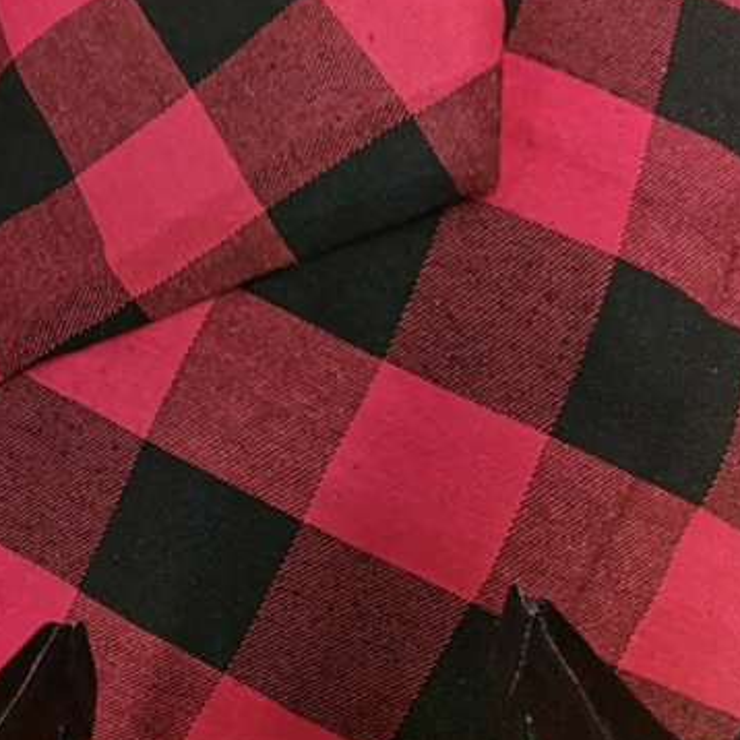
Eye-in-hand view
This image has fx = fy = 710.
hand move to the flannel shirt seen at (325,226) = 0.011 m right / 0.036 m up / 0.081 m forward.
